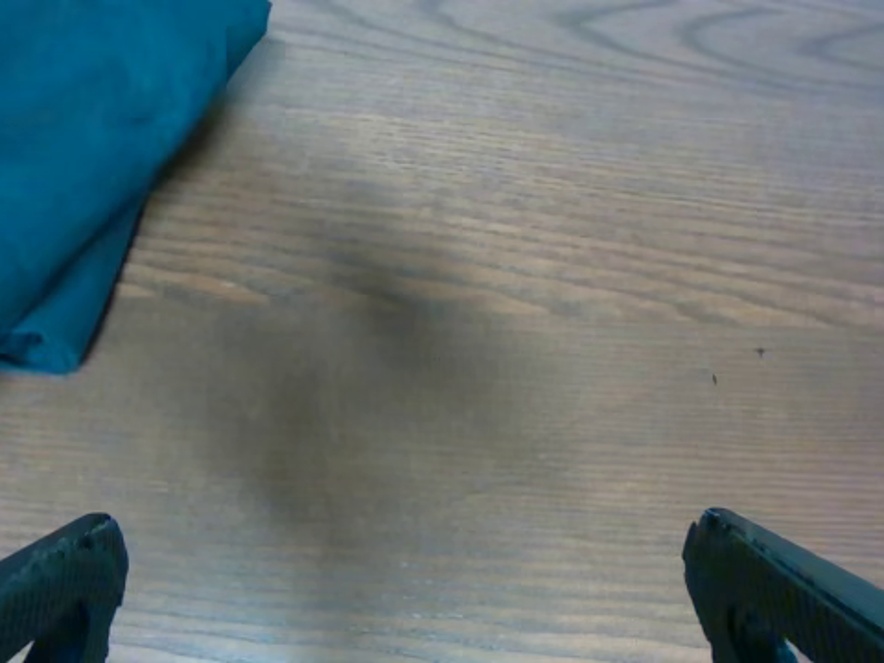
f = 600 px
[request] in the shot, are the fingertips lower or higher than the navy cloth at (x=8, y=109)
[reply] Lower
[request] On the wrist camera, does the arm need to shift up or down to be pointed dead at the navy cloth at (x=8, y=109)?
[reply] Up
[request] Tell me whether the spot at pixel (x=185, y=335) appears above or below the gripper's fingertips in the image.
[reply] Above
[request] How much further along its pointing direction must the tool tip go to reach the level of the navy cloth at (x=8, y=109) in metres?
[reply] About 0.215 m
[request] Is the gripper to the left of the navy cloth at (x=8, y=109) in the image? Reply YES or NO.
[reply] NO
